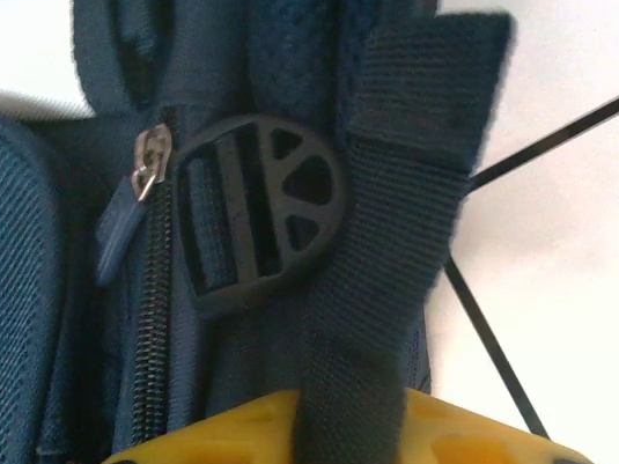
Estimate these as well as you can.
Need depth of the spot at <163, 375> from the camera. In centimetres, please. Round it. 10 cm.
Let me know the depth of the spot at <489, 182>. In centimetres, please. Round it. 13 cm.
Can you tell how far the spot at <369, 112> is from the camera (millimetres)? 70 mm.
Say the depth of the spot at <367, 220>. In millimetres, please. 70 mm.
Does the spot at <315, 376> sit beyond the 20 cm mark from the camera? No.
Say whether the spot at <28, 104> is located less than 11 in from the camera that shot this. Yes.
